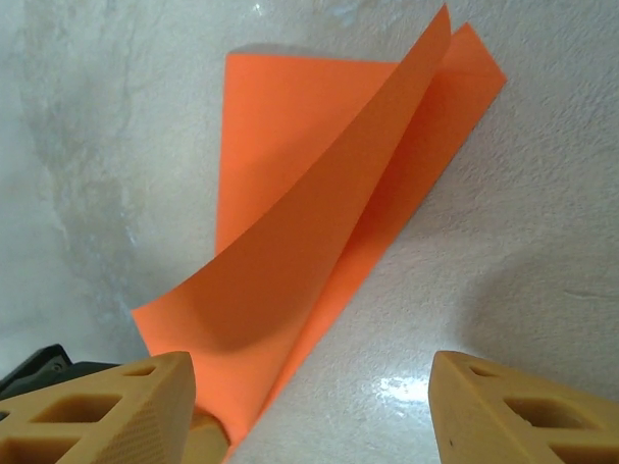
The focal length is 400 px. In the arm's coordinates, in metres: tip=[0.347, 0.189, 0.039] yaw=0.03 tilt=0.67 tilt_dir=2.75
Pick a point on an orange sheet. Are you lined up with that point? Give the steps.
Orange sheet: pixel (336, 146)
Where the gripper would land if lowered straight down: (369, 326)
Offset right in the image ≈ 0.006 m, after correcting for the viewing angle (in raw pixels, the point is left of the landing spot)
Offset up in the image ≈ 0.051 m
Image right, in the arm's axes = (cos(yaw), sin(yaw)) = (cos(0.03), sin(0.03)) = (1.000, 0.030)
Image up, in the arm's axes = (-sin(yaw), cos(yaw)) = (-0.030, 1.000)
Move = offset right × image right + offset up × image up = 0.006 × (1.000, 0.030) + 0.051 × (-0.030, 1.000) = (0.004, 0.051) m
Target = tip + move = (0.347, 0.189) + (0.004, 0.051) = (0.351, 0.240) m
Length of the move = √(0.004² + 0.051²) = 0.051 m
Lined up (within 0.02 m)? 0.051 ≥ 0.02, so no
